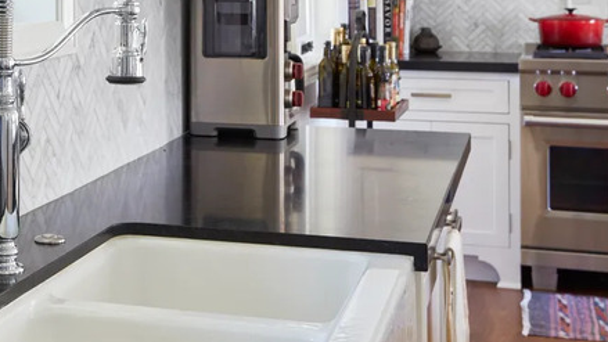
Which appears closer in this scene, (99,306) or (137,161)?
(99,306)

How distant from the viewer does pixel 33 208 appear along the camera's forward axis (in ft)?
6.67

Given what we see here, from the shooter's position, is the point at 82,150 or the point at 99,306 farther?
the point at 82,150

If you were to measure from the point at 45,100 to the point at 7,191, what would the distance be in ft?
1.59

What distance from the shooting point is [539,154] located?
463 cm

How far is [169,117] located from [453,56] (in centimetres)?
247

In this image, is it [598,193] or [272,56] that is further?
[598,193]

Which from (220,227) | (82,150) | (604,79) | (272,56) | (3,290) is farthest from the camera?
(604,79)

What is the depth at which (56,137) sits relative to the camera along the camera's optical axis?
2.12 meters

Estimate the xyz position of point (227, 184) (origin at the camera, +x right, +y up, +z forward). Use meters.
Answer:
(-0.15, -0.03, 2.27)

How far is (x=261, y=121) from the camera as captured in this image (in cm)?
281

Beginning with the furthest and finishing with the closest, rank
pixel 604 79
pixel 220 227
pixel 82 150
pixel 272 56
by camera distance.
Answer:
1. pixel 604 79
2. pixel 272 56
3. pixel 82 150
4. pixel 220 227

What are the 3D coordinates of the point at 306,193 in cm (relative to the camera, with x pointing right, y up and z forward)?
(1, -4, 220)

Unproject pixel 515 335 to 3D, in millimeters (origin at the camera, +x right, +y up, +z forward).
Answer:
(770, -600, 4151)

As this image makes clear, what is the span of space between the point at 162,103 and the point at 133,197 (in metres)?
0.62

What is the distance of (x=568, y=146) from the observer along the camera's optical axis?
4600 mm

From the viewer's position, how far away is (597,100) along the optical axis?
4541 mm

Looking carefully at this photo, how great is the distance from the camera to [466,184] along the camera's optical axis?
15.6ft

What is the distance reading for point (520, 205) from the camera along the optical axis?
15.4 feet

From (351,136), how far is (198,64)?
1.45 ft

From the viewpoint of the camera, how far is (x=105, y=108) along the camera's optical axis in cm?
237

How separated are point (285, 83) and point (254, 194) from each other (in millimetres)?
696

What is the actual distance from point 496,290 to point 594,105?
86 cm
